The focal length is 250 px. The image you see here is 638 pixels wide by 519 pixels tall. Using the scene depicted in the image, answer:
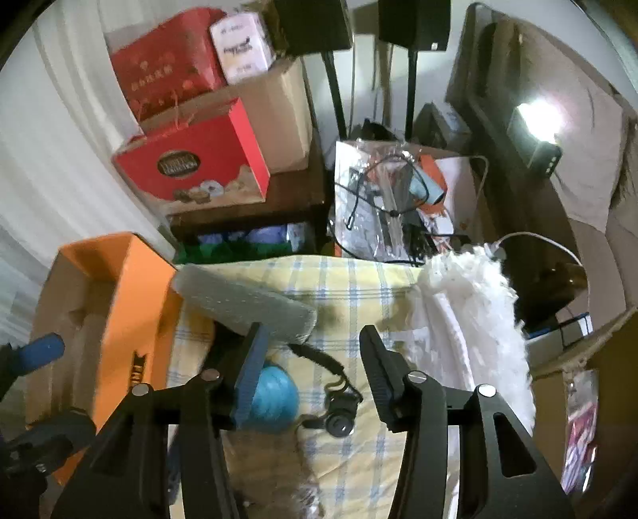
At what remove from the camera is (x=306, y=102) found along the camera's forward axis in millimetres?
581

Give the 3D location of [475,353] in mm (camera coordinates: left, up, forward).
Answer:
(-111, -59, 131)

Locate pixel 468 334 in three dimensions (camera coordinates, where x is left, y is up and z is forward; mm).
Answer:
(-107, -47, 138)

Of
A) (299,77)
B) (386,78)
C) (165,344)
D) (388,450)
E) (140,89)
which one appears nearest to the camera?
(388,450)

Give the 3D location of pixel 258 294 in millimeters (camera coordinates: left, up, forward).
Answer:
(44, -24, 199)

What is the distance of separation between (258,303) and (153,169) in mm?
467

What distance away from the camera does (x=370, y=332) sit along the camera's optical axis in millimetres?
101

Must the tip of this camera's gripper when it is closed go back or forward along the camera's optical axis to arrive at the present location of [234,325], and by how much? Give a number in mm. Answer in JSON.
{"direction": "forward", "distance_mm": 59}

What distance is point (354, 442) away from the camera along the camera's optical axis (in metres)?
0.16

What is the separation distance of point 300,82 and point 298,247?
446mm

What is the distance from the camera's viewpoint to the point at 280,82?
1.234ft

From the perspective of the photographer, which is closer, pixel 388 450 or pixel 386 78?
pixel 388 450

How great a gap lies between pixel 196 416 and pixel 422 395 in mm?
67

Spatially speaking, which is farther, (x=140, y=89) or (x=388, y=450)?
(x=140, y=89)

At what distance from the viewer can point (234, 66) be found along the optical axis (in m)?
0.36

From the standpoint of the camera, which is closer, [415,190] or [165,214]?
[415,190]

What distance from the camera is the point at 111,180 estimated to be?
1.124 feet

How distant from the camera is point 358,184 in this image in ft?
1.55

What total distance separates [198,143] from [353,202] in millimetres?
322

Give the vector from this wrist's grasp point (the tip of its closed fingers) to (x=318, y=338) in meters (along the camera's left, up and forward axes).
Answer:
(-0.004, -0.027, 0.078)

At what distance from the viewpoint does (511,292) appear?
5.56 inches

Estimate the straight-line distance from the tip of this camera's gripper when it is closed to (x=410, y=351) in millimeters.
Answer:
91

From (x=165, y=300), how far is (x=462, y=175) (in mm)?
626

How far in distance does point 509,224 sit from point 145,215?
76.9 centimetres

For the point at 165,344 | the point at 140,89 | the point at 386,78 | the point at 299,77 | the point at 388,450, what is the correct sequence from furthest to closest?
1. the point at 386,78
2. the point at 299,77
3. the point at 140,89
4. the point at 165,344
5. the point at 388,450

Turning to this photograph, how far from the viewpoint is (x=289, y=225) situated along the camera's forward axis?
2.253 feet

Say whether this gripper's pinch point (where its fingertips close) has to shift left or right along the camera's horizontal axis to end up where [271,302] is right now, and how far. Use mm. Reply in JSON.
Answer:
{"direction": "left", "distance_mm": 34}
